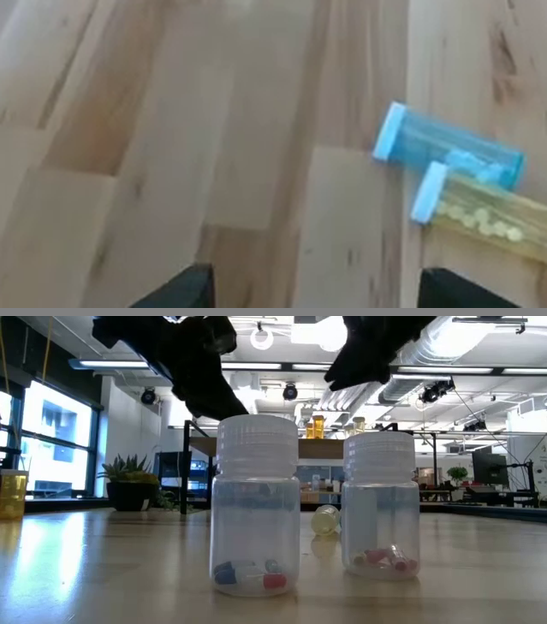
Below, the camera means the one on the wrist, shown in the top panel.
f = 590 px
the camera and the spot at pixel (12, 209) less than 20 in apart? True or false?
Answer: true
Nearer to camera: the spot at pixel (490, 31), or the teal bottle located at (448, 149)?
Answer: The teal bottle located at (448, 149) is closest.
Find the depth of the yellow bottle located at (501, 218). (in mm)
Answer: Depth: 253 mm.
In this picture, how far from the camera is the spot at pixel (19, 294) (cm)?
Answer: Close to 23.9 cm.
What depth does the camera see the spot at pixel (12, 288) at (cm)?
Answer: 24.1 cm or so.
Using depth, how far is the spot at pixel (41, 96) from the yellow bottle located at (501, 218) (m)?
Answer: Straight line: 0.228 m.
